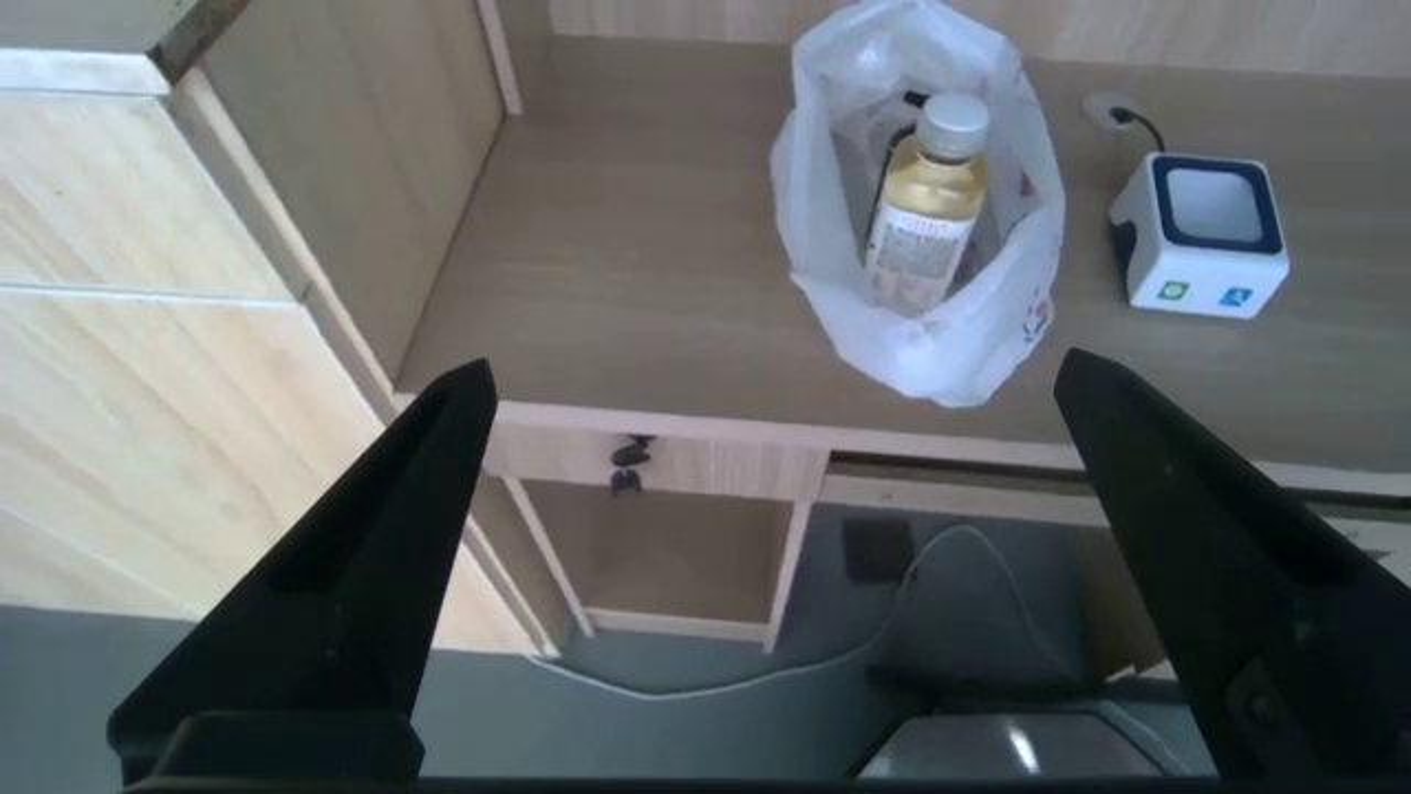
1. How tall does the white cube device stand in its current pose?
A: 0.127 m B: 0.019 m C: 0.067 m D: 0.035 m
C
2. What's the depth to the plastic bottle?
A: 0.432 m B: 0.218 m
A
